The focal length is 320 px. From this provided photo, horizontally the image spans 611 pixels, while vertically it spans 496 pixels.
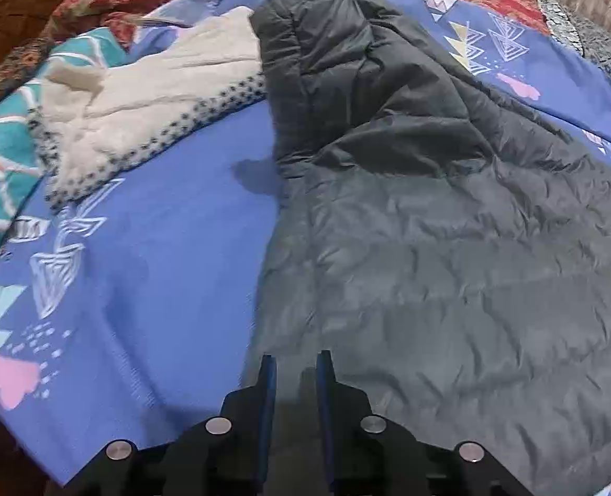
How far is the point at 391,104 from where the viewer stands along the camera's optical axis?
0.208m

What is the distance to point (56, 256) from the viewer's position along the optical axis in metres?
0.257

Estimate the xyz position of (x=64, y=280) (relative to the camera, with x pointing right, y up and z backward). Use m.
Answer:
(-0.225, -0.024, -0.240)

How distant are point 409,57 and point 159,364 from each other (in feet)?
0.914

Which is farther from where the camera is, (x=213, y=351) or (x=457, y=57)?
(x=457, y=57)

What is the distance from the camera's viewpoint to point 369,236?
0.181 m

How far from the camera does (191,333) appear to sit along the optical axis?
0.688 feet

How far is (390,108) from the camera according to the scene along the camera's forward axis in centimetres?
20.9

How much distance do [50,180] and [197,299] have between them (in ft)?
0.937

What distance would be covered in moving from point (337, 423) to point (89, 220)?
0.327m

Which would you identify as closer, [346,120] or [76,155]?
[346,120]

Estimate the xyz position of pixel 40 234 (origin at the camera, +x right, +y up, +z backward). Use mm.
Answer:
(-307, 26, -282)

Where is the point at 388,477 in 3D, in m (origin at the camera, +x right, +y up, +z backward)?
(0.018, -0.048, -0.054)

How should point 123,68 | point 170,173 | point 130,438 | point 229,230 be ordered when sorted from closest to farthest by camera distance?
1. point 130,438
2. point 229,230
3. point 170,173
4. point 123,68

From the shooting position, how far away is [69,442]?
0.512 ft

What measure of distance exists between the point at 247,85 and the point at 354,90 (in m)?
0.226

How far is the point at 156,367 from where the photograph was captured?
19.4 cm

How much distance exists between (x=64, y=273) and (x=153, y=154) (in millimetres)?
174

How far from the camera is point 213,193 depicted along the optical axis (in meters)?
0.293

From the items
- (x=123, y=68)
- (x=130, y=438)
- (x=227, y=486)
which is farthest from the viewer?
(x=123, y=68)

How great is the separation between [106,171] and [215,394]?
289 millimetres

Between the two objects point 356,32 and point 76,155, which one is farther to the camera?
point 76,155

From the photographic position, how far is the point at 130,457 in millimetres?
56
